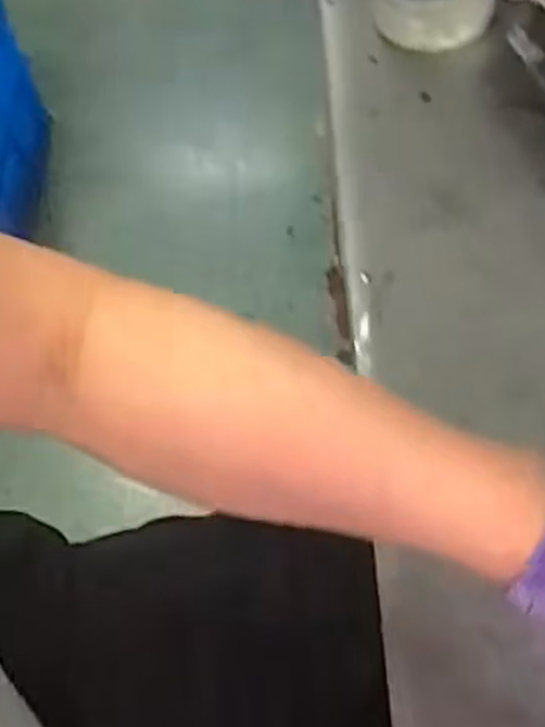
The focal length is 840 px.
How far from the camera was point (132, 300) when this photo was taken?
34.7 cm

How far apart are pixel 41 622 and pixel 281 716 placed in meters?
0.149

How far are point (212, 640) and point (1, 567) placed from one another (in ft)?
0.422

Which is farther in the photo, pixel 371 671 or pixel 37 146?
pixel 37 146

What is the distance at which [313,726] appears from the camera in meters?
0.508

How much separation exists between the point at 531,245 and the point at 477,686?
27.6 centimetres

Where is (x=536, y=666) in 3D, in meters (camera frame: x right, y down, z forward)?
(0.131, 0.148, 0.421)

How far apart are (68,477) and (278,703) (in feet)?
1.516

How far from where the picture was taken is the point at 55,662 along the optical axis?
51.1cm

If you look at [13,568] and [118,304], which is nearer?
[118,304]

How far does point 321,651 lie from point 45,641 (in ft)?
0.524

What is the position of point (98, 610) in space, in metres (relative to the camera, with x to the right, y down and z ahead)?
(-0.100, 0.142, 0.516)

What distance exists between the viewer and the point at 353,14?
0.659 m

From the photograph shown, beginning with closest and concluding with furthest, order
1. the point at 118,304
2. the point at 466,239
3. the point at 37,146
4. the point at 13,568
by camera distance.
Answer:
the point at 118,304, the point at 13,568, the point at 466,239, the point at 37,146

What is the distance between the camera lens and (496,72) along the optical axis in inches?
23.95

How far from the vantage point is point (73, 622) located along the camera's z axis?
0.512m

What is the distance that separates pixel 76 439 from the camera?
0.370m

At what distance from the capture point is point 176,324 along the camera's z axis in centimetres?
34.0

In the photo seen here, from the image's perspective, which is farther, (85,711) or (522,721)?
(85,711)

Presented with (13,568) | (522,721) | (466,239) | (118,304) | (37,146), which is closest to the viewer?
(118,304)

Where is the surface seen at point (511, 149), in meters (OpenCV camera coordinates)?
(0.170, -0.152, 0.573)

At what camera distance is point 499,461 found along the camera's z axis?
0.316 meters

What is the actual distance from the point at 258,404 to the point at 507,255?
28.8 cm
